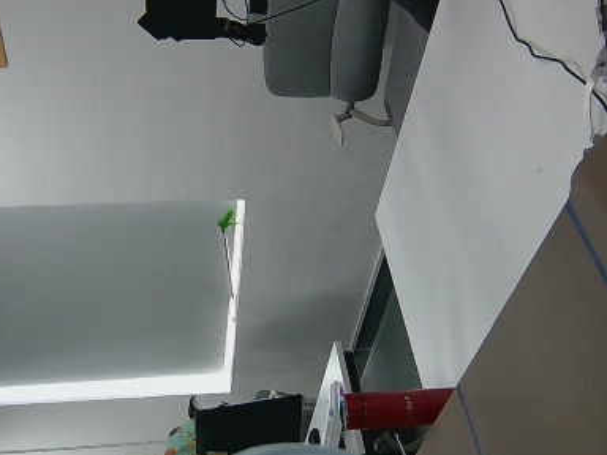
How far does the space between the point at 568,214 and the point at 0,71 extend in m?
2.447

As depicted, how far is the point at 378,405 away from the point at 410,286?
0.375 metres

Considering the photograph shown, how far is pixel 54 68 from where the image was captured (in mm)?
2742

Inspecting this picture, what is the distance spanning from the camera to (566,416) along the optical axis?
0.816 meters

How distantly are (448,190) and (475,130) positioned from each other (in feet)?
0.502

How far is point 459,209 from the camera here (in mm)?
1338

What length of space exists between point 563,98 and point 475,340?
463mm

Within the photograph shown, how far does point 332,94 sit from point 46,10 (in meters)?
1.064

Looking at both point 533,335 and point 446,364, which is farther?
point 446,364

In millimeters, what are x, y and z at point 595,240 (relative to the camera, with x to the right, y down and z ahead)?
(292, 14, 757)

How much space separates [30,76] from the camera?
2.751 meters

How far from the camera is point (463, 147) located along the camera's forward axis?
4.295ft

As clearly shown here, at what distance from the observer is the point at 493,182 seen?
1.205 meters

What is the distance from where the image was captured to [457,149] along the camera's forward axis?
133.9 cm

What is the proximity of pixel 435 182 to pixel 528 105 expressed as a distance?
368 mm

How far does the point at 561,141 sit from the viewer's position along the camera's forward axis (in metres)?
1.010

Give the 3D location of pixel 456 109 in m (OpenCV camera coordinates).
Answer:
(0.272, -0.210, 1.343)

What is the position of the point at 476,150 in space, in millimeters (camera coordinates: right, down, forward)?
(292, -129, 1267)

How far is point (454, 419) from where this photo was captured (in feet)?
3.680
